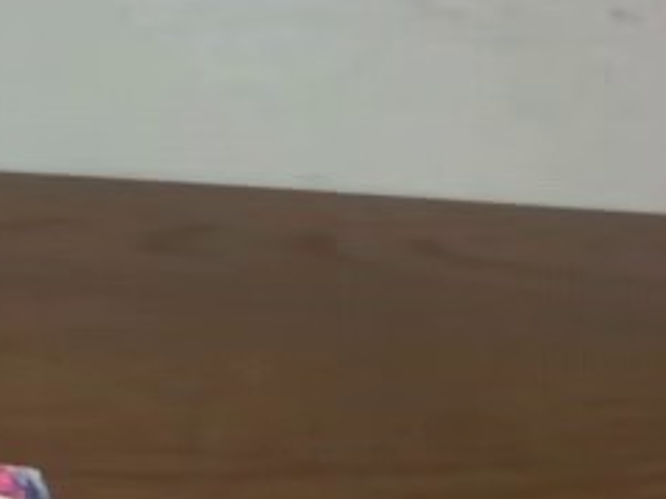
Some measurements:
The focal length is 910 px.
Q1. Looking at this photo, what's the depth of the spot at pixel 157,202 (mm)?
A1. 573 mm

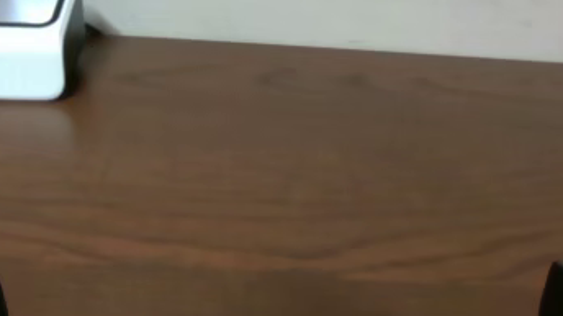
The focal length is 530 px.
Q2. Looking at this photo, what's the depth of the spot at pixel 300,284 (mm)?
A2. 317 mm

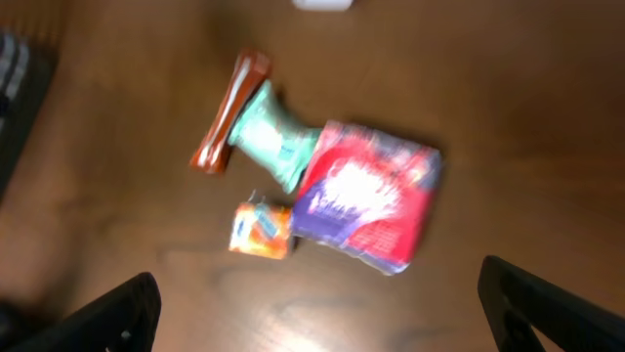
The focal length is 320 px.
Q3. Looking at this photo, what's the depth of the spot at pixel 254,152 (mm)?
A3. 398 mm

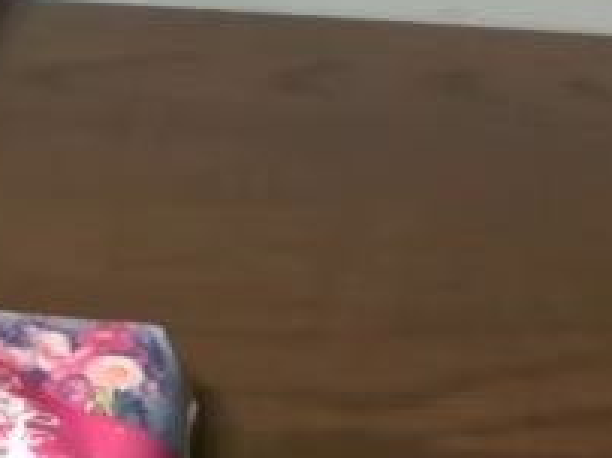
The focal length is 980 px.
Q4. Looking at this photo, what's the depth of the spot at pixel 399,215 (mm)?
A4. 429 mm

